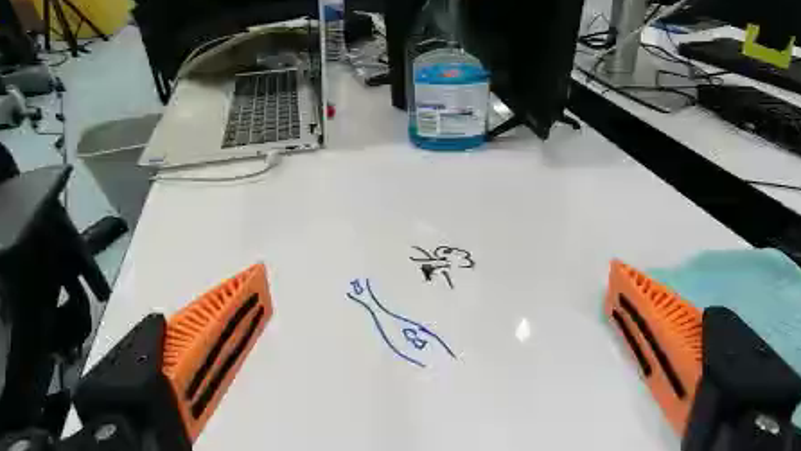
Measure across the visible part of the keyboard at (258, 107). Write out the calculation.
True size ~ 9.9 cm
Opposite edges: (231, 109), (297, 106)
Size in pixels = sqrt((297 - 231)**2 + (109 - 106)**2) = 66 px
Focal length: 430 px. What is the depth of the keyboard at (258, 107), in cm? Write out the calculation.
Distance = focal length * true size / size in pixels = 430 * 9.9 / 66 = 64.5 cm
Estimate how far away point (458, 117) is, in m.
0.56
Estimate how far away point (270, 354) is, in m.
0.32
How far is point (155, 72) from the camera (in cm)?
153.0
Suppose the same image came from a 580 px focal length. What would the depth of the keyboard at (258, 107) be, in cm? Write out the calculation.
Distance = focal length * true size / size in pixels = 580 * 9.9 / 66 = 87.0 cm
